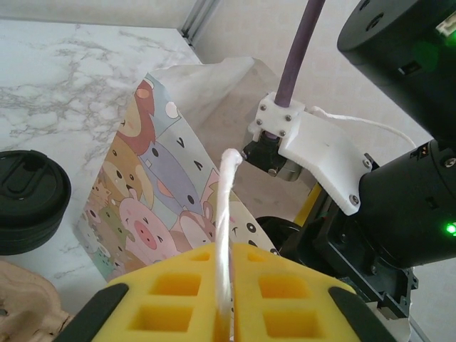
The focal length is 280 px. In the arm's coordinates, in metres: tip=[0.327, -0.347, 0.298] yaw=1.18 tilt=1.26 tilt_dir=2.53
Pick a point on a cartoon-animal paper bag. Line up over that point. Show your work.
Cartoon-animal paper bag: at (151, 206)
Spot straight below the gripper: (74, 341)
Offset right in the image ~ -0.002 m
Offset up in the image ~ 0.067 m
Image right, in the arm's axes = (cos(yaw), sin(yaw)) = (cos(1.18), sin(1.18)) = (0.381, 0.925)
Image up, in the arm's axes = (-sin(yaw), cos(yaw)) = (-0.925, 0.381)
Move = offset right * image right + offset up * image up = -0.002 * (0.381, 0.925) + 0.067 * (-0.925, 0.381) = (-0.063, 0.024) m
Goal = tip + move = (0.327, -0.347) + (-0.063, 0.024) = (0.264, -0.323) m
Distance to move = sqrt((-0.063)**2 + 0.024**2) = 0.067 m
Lined up already (within 0.02 m)? 0.067 >= 0.02, so no
